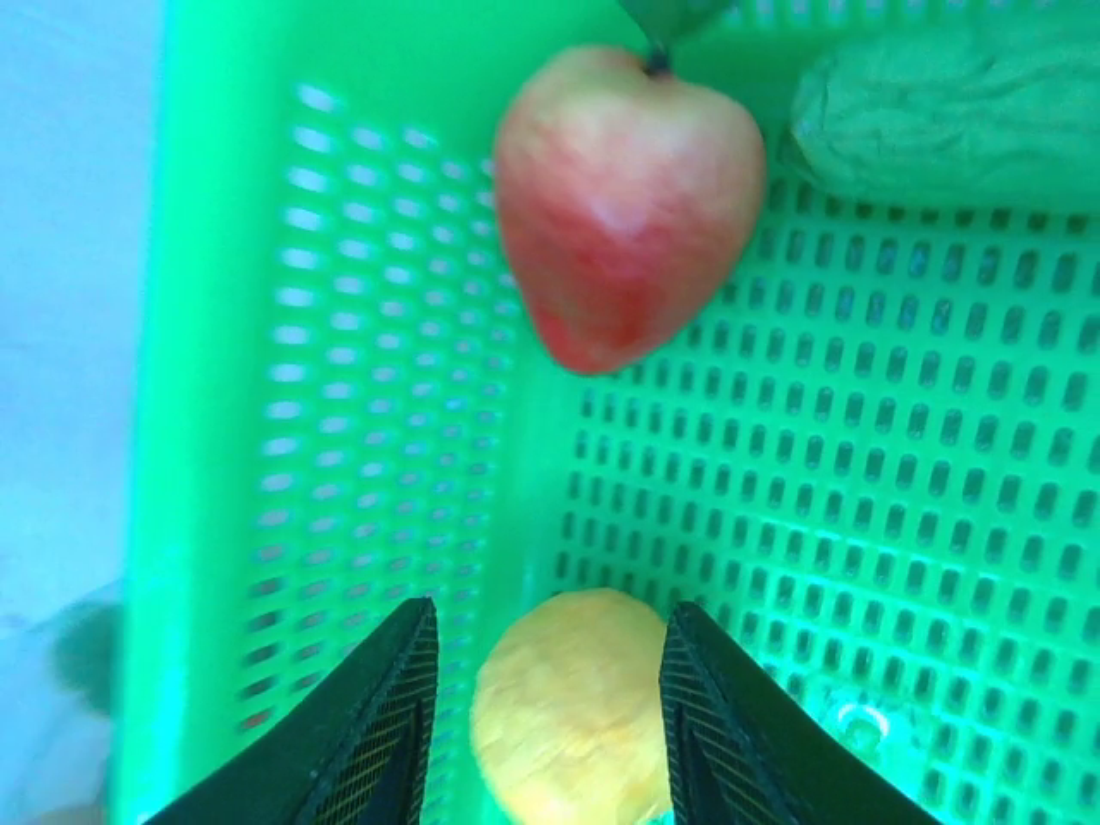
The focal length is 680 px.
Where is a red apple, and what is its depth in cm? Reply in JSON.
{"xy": [631, 171], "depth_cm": 12.2}
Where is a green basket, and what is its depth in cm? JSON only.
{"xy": [853, 464], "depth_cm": 15.8}
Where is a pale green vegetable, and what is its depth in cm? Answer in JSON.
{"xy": [968, 112], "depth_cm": 11.5}
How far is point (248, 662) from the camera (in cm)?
13.6
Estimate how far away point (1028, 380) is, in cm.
14.1
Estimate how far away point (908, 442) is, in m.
0.152
